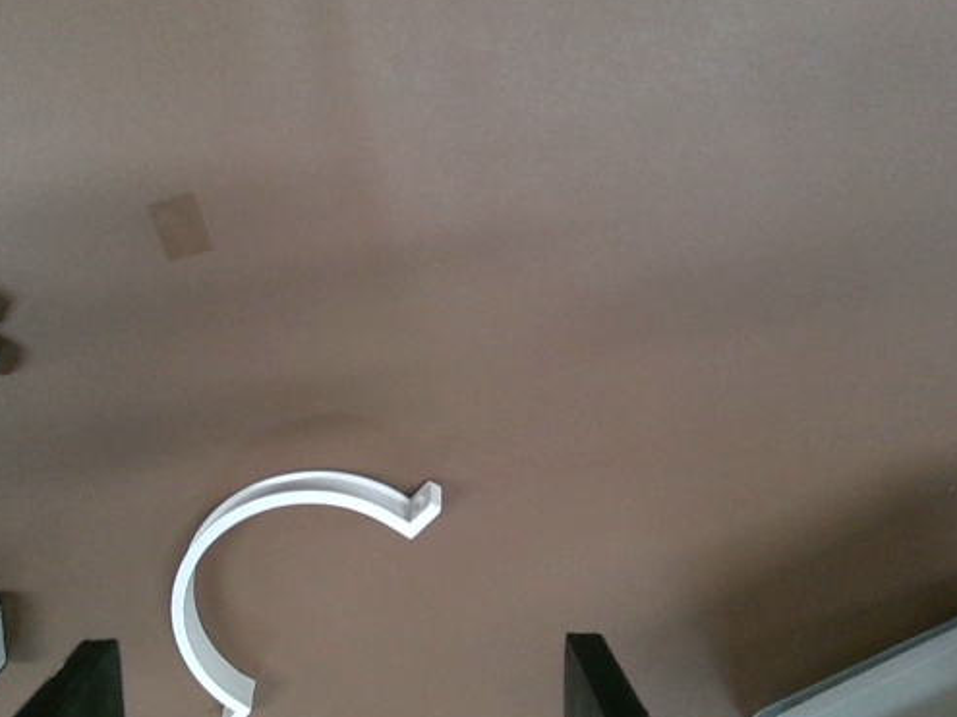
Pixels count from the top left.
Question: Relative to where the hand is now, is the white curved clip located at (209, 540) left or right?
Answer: left

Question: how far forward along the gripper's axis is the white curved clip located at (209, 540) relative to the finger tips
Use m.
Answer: 0.235

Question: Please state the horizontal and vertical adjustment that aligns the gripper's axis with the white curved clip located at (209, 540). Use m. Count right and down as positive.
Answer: [-0.090, 0.052]

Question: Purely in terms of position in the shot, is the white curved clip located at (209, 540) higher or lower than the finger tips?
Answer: higher

